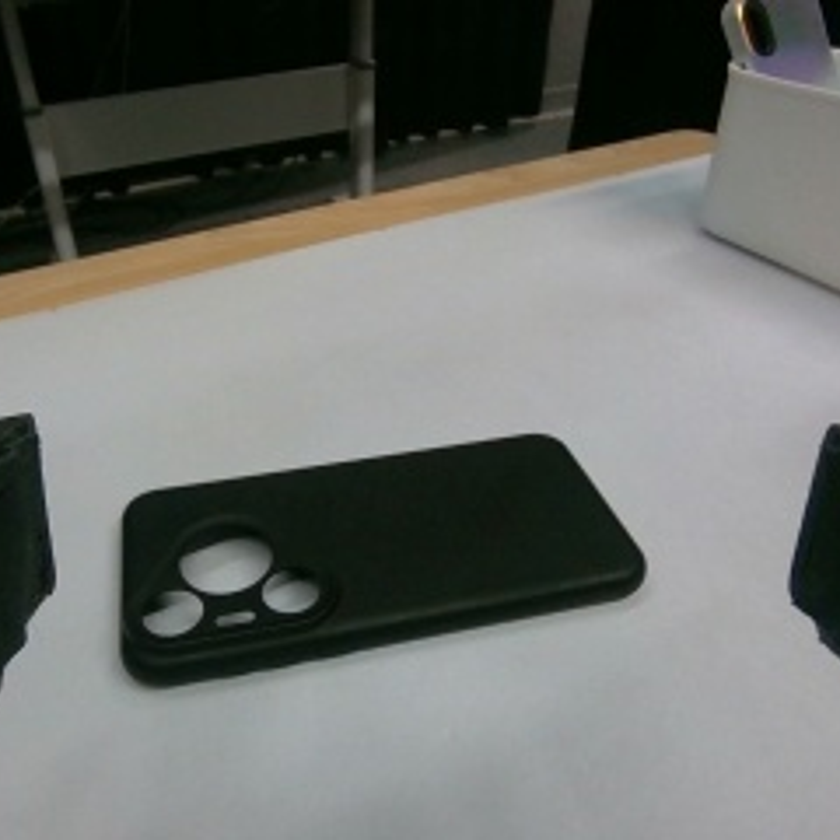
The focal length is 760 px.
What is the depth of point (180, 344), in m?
0.363
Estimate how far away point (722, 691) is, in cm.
21.5
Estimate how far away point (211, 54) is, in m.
1.827
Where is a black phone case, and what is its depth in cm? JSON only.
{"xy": [372, 540], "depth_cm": 24.8}
